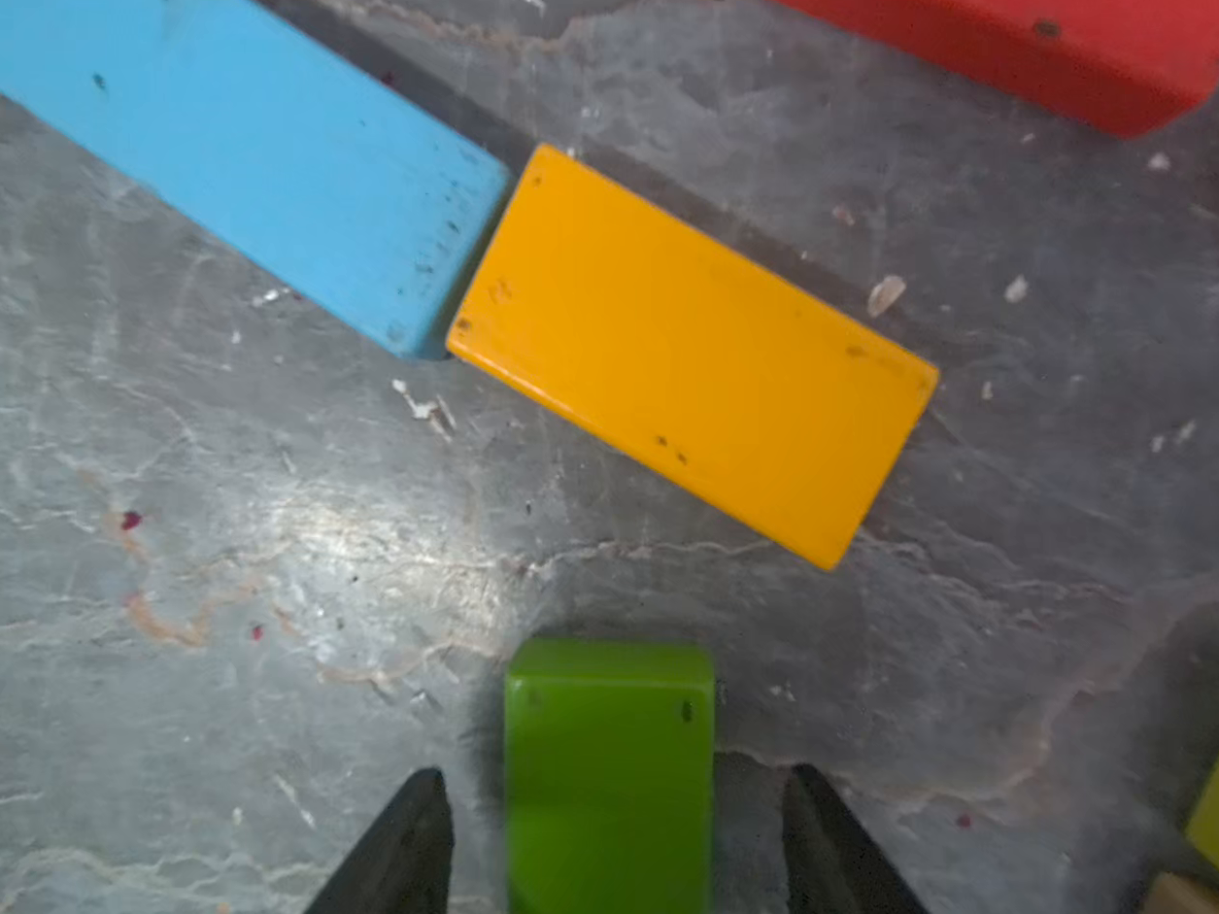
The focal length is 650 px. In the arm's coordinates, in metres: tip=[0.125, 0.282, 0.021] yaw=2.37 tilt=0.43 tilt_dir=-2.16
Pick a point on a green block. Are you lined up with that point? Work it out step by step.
Green block: pixel (612, 855)
Spot straight below the gripper: (623, 821)
Gap right in the picture ≈ -0.001 m
Gap up in the picture ≈ -0.003 m
Picture right, in the arm's axes = (cos(yaw), sin(yaw)) = (cos(2.37), sin(2.37)) = (-0.717, 0.697)
Picture up, in the arm's axes = (-sin(yaw), cos(yaw)) = (-0.697, -0.717)
Move = gap right × picture right + gap up × picture up = -0.001 × (-0.717, 0.697) + (-0.003) × (-0.697, -0.717) = (0.003, 0.001) m
Goal = tip + move = (0.125, 0.282) + (0.003, 0.001) = (0.128, 0.283) m
Length of the move = √(0.003² + 0.001²) = 0.003 m
Lined up (within 0.02 m)? 0.003 < 0.02, so yes
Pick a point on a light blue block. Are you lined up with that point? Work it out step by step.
Light blue block: pixel (210, 106)
Spot straight below the gripper: (623, 821)
Gap right in the picture ≈ -0.058 m
Gap up in the picture ≈ 0.094 m
Picture right, in the arm's axes = (cos(yaw), sin(yaw)) = (cos(2.37), sin(2.37)) = (-0.717, 0.697)
Picture up, in the arm's axes = (-sin(yaw), cos(yaw)) = (-0.697, -0.717)
Move = gap right × picture right + gap up × picture up = -0.058 × (-0.717, 0.697) + 0.094 × (-0.697, -0.717) = (-0.024, -0.108) m
Goal = tip + move = (0.125, 0.282) + (-0.024, -0.108) = (0.101, 0.174) m
Length of the move = √((-0.024)² + (-0.108)²) = 0.111 m
Lined up (within 0.02 m)? 0.111 ≥ 0.02, so no
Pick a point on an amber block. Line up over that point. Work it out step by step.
Amber block: pixel (690, 353)
Spot straight below the gripper: (623, 821)
Gap right in the picture ≈ 0.008 m
Gap up in the picture ≈ 0.064 m
Picture right, in the arm's axes = (cos(yaw), sin(yaw)) = (cos(2.37), sin(2.37)) = (-0.717, 0.697)
Picture up, in the arm's axes = (-sin(yaw), cos(yaw)) = (-0.697, -0.717)
Move = gap right × picture right + gap up × picture up = 0.008 × (-0.717, 0.697) + 0.064 × (-0.697, -0.717) = (-0.050, -0.040) m
Goal = tip + move = (0.125, 0.282) + (-0.050, -0.040) = (0.075, 0.242) m
Length of the move = √((-0.050)² + (-0.040)²) = 0.064 m
Lined up to begin with (within 0.02 m)? 0.064 ≥ 0.02, so no
